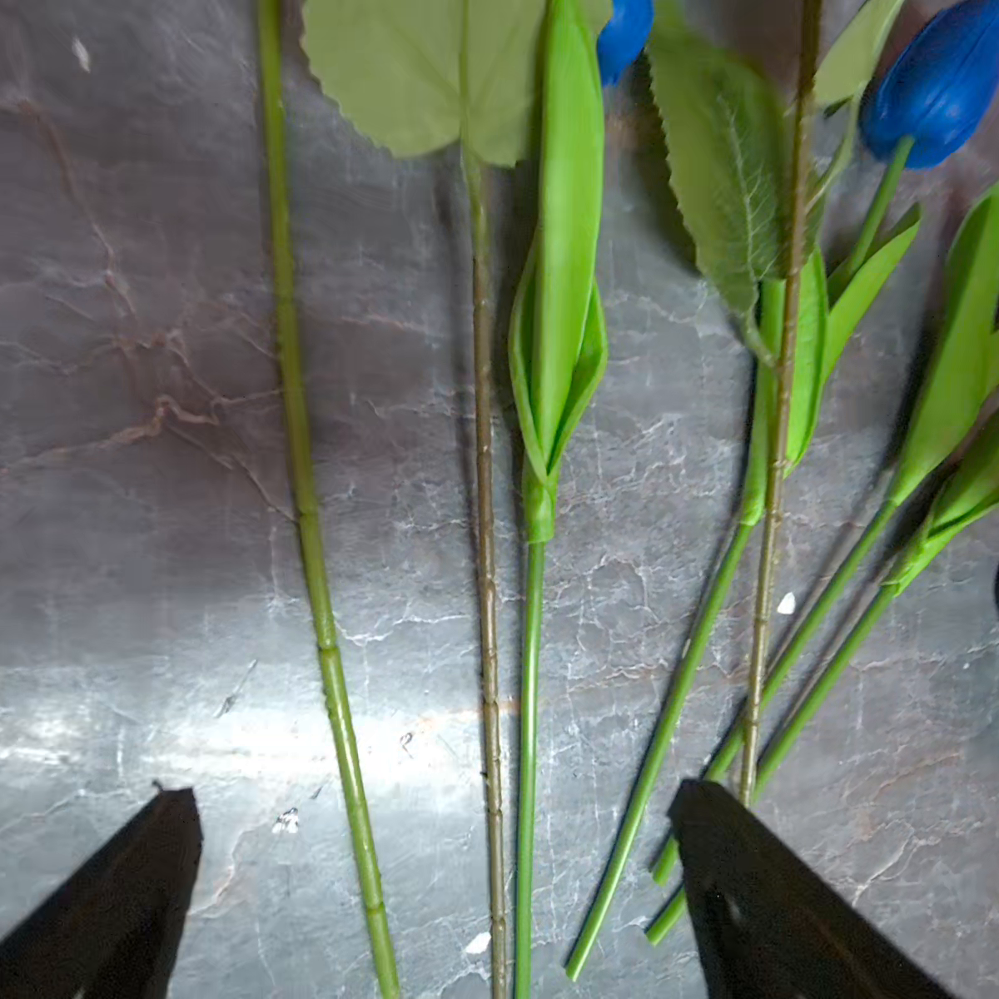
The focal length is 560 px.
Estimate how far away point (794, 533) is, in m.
0.212
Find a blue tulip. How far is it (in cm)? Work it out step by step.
Pixel: (930, 101)
Endpoints: (905, 50), (985, 112)
Size in the image = √((985 - 905)² + (112 - 50)²) = 101 px
True size ≈ 3.1 cm
Distance = focal length · true size / size in the image = 560 · 3.1 / 101 = 17.2 cm
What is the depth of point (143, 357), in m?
0.132
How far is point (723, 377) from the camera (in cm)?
19.3
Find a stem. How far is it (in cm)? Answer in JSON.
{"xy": [297, 421], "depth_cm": 14.4}
